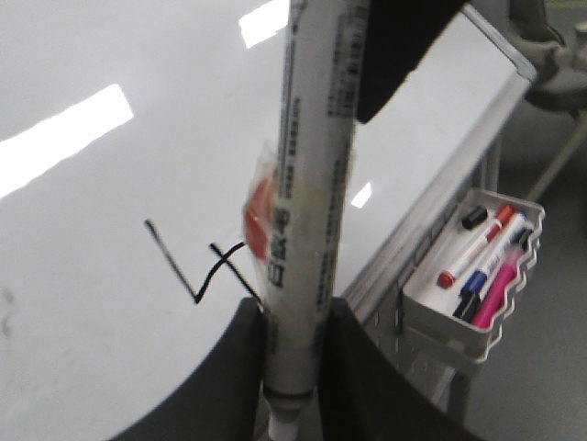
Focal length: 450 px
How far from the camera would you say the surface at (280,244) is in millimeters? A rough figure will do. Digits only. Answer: 101
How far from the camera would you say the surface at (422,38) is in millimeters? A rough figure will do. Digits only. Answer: 117
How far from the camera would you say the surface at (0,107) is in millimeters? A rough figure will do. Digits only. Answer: 209
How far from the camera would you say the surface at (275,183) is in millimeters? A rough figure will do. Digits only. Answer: 101
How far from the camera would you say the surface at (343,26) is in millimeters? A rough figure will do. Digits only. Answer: 86
